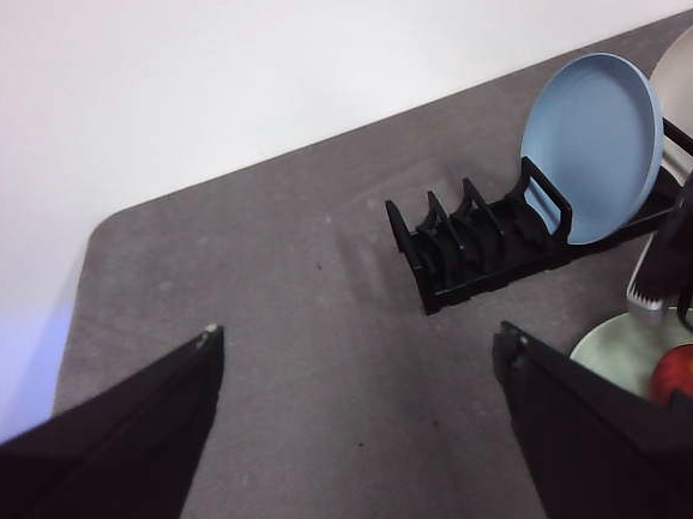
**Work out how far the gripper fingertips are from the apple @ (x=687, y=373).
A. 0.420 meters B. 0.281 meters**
A. 0.420 meters

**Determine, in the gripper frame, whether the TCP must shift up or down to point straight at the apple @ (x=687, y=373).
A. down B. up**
A. down

